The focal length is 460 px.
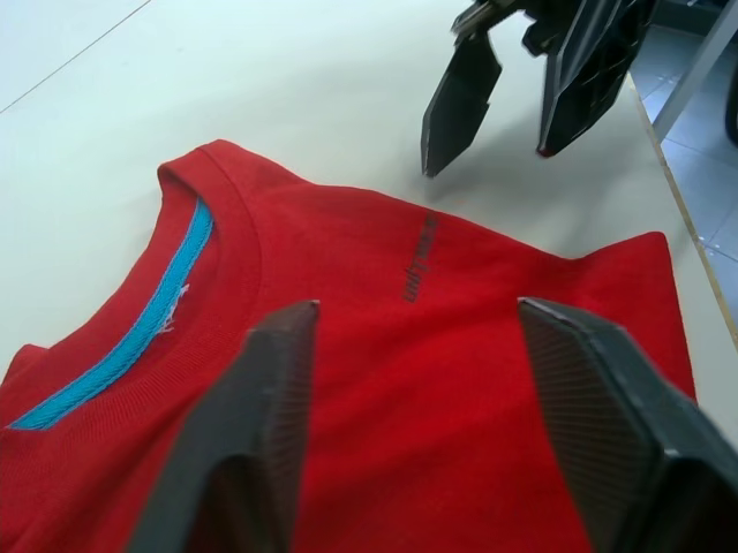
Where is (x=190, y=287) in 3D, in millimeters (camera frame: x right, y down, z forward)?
(-68, 5, 174)

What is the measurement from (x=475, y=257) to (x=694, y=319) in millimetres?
83

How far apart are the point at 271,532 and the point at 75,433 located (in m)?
0.11

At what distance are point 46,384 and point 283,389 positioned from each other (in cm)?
12.9

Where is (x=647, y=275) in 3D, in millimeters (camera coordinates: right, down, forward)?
(102, 0, 165)

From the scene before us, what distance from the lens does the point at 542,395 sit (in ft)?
0.29

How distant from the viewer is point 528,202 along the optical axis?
206 mm

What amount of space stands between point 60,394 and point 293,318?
0.11m

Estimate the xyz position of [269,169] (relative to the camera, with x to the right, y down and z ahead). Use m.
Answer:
(-0.046, -0.049, 0.210)

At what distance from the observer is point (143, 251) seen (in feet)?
0.65

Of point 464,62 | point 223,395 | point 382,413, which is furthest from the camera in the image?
point 464,62

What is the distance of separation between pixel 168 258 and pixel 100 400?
2.38 inches

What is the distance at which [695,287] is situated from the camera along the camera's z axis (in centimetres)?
17.4

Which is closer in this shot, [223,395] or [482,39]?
[223,395]

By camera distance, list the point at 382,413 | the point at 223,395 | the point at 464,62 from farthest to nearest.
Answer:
the point at 464,62 → the point at 382,413 → the point at 223,395

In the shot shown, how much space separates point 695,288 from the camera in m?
0.17

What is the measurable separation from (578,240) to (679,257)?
0.04 m

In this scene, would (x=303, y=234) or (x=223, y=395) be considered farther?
(x=303, y=234)

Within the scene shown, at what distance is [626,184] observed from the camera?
20.7 cm

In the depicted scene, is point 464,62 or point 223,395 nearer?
point 223,395

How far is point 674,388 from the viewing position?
0.06 meters

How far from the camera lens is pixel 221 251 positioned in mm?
180

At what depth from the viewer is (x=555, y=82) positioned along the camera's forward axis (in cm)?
13.9
